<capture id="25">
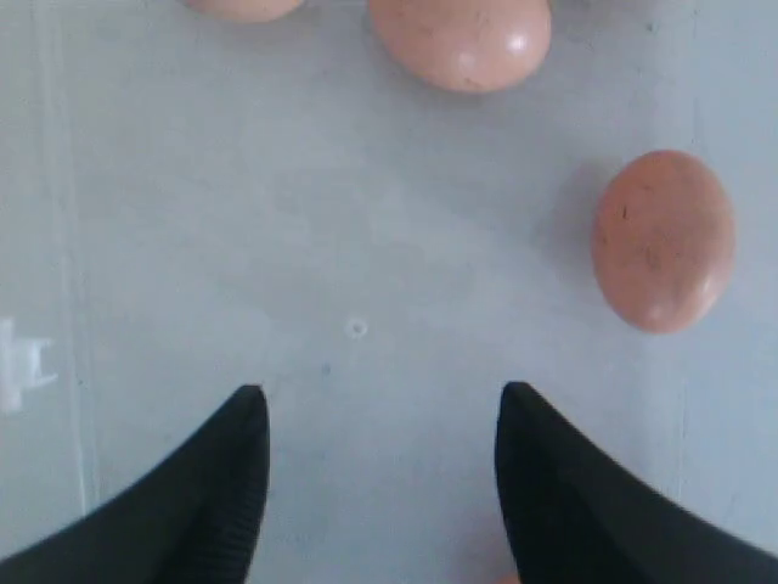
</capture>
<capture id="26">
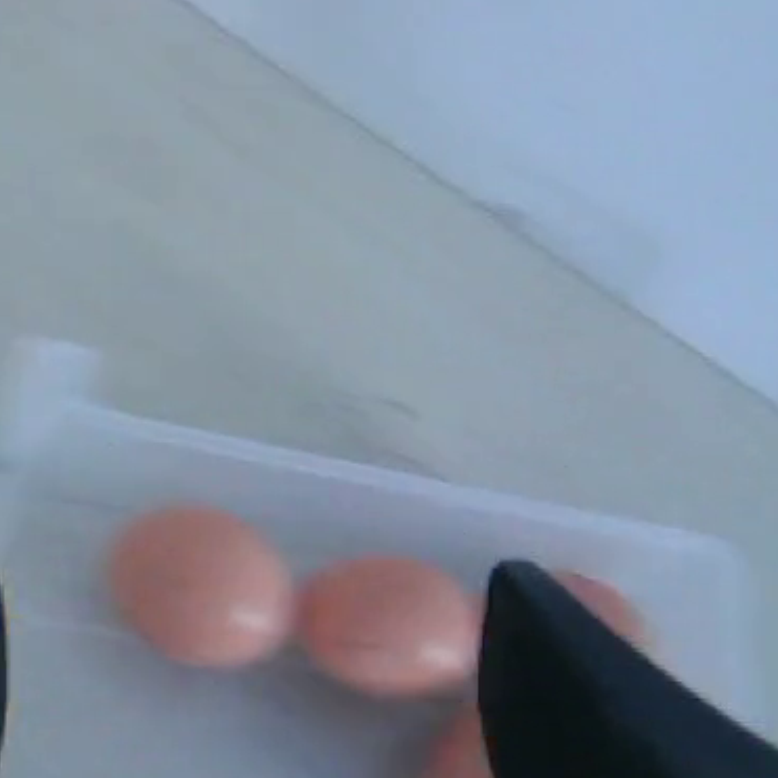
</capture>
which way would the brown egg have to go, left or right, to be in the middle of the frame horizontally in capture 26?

right

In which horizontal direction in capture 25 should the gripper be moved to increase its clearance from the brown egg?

left

